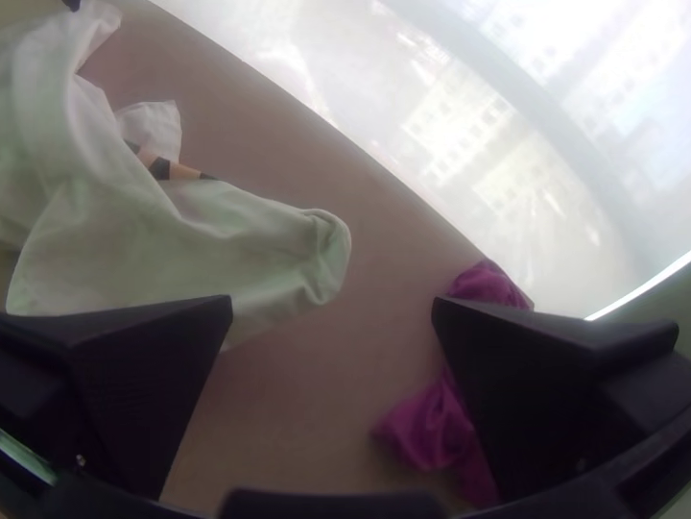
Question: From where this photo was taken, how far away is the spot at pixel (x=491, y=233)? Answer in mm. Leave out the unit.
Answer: 648

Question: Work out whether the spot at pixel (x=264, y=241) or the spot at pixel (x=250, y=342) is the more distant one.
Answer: spot at pixel (x=250, y=342)

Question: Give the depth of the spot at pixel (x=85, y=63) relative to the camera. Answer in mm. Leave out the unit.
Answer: 266

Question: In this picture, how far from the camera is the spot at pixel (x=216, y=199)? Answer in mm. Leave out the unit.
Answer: 189

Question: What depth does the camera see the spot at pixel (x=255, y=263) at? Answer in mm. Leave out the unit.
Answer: 195

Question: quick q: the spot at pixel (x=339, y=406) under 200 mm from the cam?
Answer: No.

